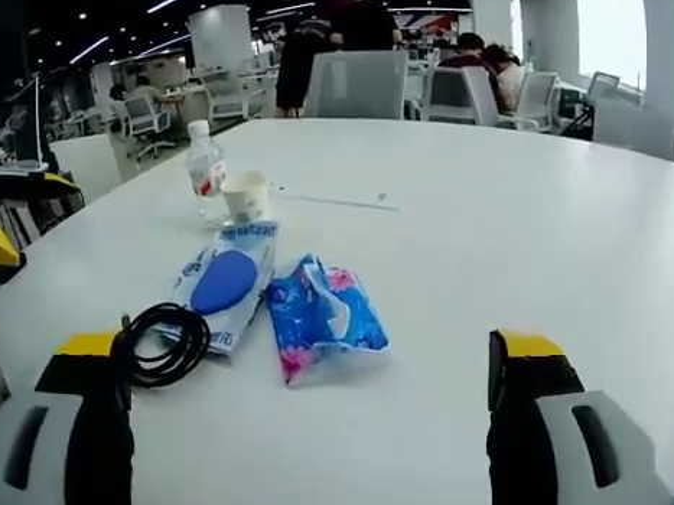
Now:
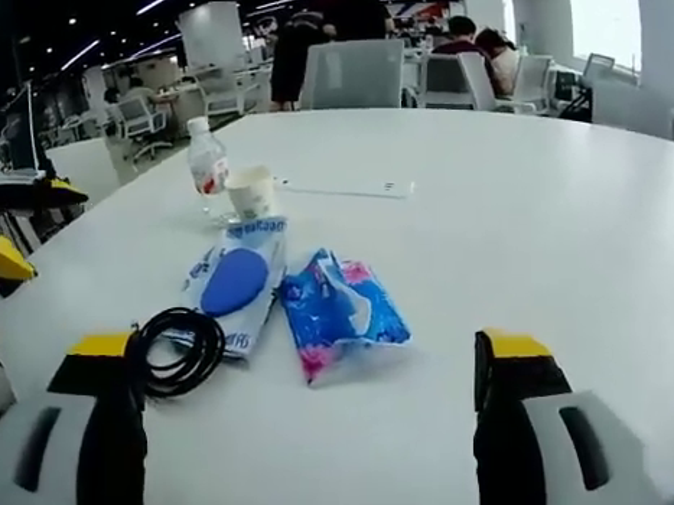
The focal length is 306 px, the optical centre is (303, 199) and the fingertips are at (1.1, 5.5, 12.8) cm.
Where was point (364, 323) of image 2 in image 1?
[342, 328]
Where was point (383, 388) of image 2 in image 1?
[360, 392]
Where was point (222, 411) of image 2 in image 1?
[206, 405]
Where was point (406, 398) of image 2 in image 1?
[380, 403]
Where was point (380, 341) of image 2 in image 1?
[358, 346]
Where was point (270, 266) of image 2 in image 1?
[259, 268]
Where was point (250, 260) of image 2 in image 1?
[241, 262]
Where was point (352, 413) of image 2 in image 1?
[327, 414]
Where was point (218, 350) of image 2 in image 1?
[203, 346]
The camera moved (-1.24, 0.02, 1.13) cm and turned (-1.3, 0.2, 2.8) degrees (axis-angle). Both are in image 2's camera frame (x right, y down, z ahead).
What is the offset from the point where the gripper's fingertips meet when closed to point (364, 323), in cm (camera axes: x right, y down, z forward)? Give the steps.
In image 1: (342, 328)
Lens distortion: too large to triangulate
Estimated depth ~ 23.3 cm
Right of the camera ~ 5.0 cm
Down from the camera ~ 10.3 cm
From the fingertips = (right, down, depth) - fingertips = (5.0, 10.3, 23.3) - (1.1, 5.5, 12.8) = (3.9, 4.8, 10.5) cm
Between the fingers? no
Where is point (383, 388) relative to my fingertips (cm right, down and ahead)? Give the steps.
In image 1: (360, 392)
Lens distortion: too large to triangulate
Estimated depth ~ 22.0 cm
Right of the camera ~ 6.9 cm
Down from the camera ~ 16.4 cm
From the fingertips = (right, down, depth) - fingertips = (6.9, 16.4, 22.0) - (1.1, 5.5, 12.8) = (5.8, 10.9, 9.2) cm
Between the fingers? no
